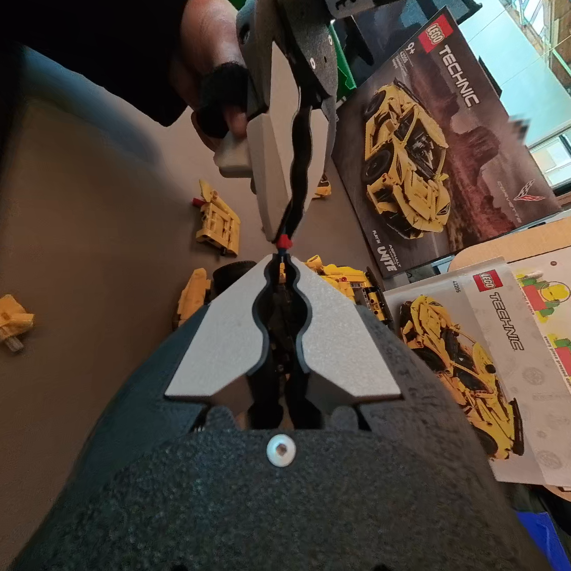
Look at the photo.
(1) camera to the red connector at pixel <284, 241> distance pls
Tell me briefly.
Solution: Looking through the camera, the red connector at pixel <284, 241> is about 14.6cm away.
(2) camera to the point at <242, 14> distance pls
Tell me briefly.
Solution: Looking through the camera, the point at <242, 14> is about 12.2cm away.
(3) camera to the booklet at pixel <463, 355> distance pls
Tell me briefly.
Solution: Looking through the camera, the booklet at pixel <463, 355> is about 33.0cm away.
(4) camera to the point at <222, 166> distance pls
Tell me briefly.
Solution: Looking through the camera, the point at <222, 166> is about 15.6cm away.
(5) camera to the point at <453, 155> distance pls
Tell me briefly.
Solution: Looking through the camera, the point at <453, 155> is about 40.2cm away.
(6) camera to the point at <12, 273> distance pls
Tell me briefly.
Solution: Looking through the camera, the point at <12, 273> is about 14.3cm away.
